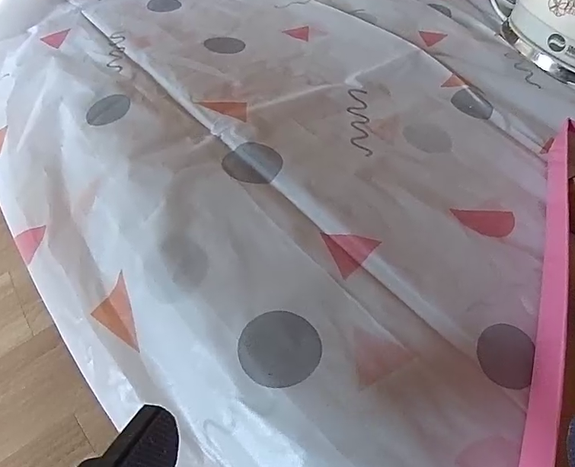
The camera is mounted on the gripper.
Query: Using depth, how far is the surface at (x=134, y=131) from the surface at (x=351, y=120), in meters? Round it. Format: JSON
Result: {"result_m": 0.13}
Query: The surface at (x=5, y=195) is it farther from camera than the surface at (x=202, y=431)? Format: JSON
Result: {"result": true}
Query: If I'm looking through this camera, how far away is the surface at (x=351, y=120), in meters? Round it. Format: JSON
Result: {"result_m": 0.27}
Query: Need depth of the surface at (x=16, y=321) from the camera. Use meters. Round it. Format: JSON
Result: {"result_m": 0.72}
